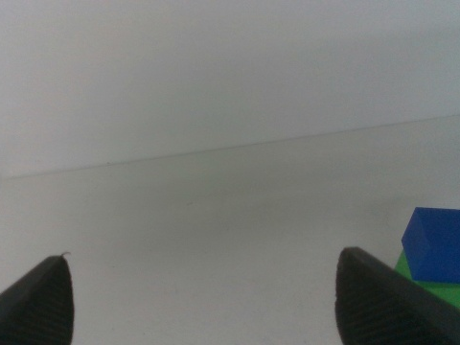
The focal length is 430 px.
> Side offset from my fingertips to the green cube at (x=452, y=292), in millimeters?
Roughly 252 millimeters right for the green cube at (x=452, y=292).
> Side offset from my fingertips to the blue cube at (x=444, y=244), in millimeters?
Roughly 222 millimeters right for the blue cube at (x=444, y=244).
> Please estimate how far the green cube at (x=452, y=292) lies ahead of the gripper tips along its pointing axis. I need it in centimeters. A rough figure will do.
25 centimeters.
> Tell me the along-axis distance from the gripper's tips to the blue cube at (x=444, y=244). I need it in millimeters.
About 238 millimeters, forward only.
